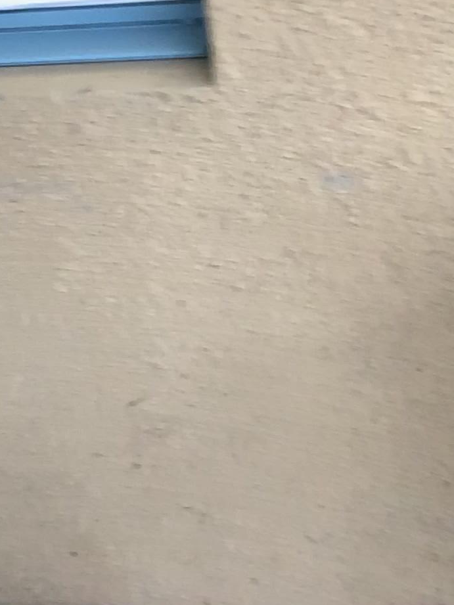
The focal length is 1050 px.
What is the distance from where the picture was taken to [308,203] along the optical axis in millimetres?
1433

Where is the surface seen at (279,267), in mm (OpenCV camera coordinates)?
(74, -51, 1496)

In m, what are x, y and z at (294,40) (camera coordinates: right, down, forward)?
(0.09, -0.33, 1.32)

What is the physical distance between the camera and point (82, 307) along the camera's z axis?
160 cm

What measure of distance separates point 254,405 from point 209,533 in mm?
285

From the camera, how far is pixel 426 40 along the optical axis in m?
1.28

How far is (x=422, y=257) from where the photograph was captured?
144 centimetres

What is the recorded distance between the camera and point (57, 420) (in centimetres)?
173

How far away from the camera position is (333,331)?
1.53 metres

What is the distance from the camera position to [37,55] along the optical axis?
149 cm

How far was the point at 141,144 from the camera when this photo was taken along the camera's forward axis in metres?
1.44

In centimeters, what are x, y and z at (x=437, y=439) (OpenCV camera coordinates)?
(31, 20, 159)

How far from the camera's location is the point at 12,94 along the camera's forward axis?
1.44 metres
